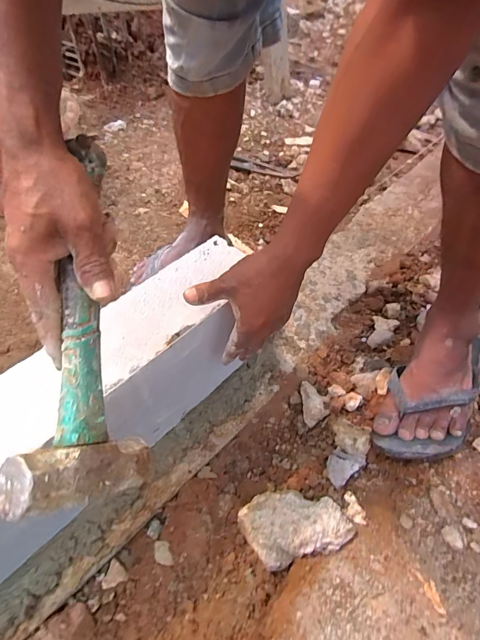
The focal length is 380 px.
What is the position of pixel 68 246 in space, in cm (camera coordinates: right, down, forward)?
(-12.5, -5.4, 27.9)

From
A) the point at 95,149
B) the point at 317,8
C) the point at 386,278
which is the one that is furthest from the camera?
the point at 317,8

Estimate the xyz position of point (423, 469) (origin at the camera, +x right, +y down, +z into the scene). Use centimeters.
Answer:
(23.2, 18.9, 48.3)

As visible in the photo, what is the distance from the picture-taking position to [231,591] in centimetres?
45.8

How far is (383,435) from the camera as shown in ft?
1.67

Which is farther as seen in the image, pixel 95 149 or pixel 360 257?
pixel 360 257

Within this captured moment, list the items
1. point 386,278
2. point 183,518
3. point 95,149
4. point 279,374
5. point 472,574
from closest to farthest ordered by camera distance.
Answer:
1. point 95,149
2. point 472,574
3. point 183,518
4. point 279,374
5. point 386,278

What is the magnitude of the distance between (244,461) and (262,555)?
0.15m

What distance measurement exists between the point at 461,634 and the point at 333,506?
0.15 metres

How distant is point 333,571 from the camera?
0.39 meters

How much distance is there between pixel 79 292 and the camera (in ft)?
0.95

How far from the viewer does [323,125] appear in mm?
317

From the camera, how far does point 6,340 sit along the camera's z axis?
0.67m

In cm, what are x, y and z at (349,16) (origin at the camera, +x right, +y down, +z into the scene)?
(48.2, -134.2, 168.7)

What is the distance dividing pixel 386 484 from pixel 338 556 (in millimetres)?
122

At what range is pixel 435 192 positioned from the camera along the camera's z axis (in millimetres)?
993

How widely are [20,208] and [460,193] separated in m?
0.42

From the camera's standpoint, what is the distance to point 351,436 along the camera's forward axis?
0.54m

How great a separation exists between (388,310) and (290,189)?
0.42 meters

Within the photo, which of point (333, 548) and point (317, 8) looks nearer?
point (333, 548)

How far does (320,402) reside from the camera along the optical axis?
582 millimetres

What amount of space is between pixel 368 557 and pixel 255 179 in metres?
0.89
